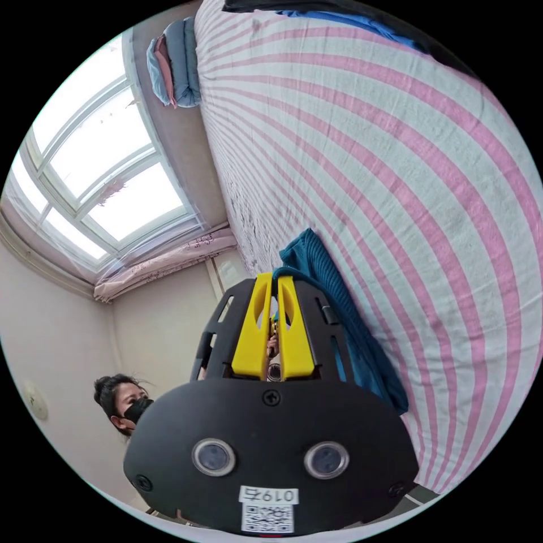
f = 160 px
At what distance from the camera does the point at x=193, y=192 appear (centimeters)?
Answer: 165.4
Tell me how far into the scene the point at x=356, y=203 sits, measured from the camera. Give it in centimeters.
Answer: 15.6
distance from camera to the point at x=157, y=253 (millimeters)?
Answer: 2127
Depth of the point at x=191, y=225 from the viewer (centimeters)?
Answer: 215.6
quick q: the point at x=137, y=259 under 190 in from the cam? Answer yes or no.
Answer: Yes.
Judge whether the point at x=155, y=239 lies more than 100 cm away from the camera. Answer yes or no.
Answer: Yes.
